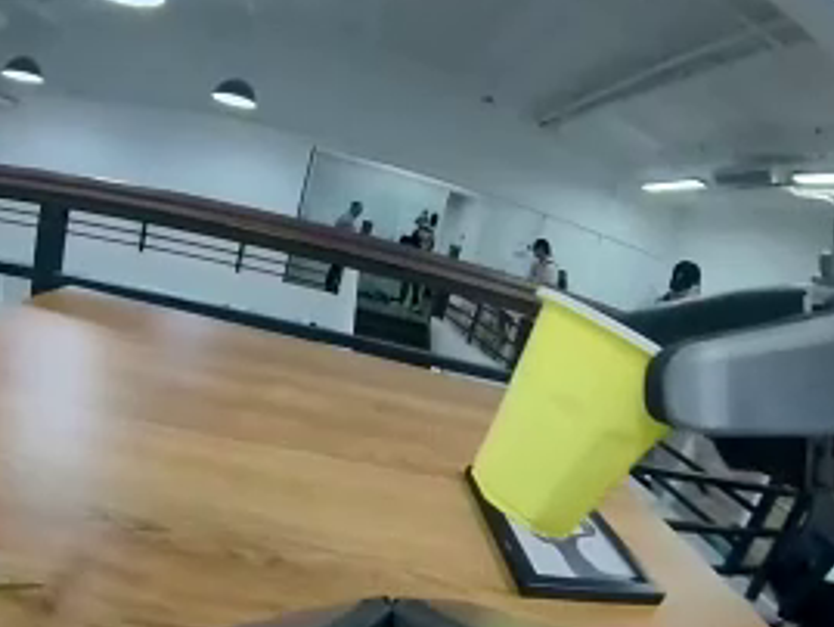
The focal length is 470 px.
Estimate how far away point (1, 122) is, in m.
4.503
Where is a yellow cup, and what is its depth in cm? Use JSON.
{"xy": [568, 411], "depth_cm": 14.7}
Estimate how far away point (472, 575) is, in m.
0.372
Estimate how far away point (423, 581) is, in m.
0.350
